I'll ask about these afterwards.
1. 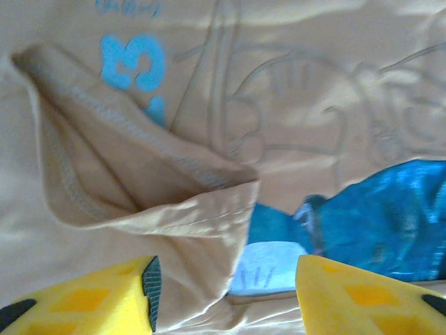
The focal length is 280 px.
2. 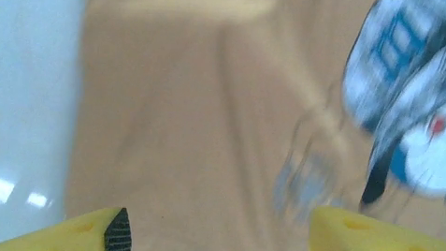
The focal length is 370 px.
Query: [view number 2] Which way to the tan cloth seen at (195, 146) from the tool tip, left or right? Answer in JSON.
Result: {"result": "left"}
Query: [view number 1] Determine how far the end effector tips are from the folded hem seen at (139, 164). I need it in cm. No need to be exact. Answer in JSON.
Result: {"result_cm": 7}
